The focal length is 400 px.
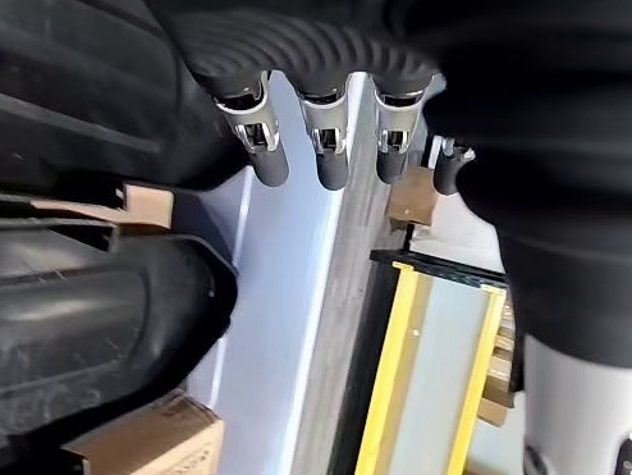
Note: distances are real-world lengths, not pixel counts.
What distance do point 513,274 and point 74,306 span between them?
312 mm

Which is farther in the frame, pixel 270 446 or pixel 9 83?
pixel 270 446

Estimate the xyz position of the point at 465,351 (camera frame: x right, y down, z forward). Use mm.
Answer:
(403, 308, 1029)

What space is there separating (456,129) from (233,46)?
54mm

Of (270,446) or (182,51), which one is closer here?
(182,51)

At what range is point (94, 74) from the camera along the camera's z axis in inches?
11.30

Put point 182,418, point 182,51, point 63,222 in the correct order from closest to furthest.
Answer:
point 182,51
point 63,222
point 182,418

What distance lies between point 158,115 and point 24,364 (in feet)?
0.637

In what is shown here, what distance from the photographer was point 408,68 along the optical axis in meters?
0.099

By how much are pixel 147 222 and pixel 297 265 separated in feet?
0.474

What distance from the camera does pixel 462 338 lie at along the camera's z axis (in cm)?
104.1

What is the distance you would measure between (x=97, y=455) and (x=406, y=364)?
3.008ft

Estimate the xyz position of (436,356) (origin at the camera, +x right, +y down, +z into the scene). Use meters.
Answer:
(0.340, 0.335, 1.076)

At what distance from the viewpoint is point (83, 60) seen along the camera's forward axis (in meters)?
0.281

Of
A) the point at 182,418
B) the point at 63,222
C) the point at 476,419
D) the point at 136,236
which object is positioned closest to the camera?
the point at 63,222

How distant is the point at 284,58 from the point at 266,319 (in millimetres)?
346

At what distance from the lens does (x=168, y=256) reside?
36.2 cm

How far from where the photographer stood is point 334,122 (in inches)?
6.15

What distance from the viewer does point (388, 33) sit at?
0.069m

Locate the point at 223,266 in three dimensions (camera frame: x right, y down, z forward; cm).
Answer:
(-9.1, 3.0, 40.7)

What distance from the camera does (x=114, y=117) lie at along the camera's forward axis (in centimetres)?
30.3

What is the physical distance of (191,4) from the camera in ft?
0.263

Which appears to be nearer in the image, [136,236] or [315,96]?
[315,96]
